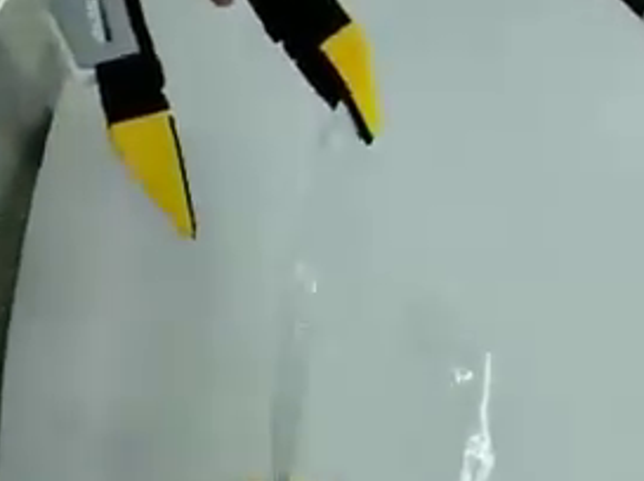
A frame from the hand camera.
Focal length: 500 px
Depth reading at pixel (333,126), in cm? Roughly 37.3 cm from the viewpoint.
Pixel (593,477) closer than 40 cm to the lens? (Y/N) Y
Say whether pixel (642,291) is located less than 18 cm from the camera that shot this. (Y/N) N
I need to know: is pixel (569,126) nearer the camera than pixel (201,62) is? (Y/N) N
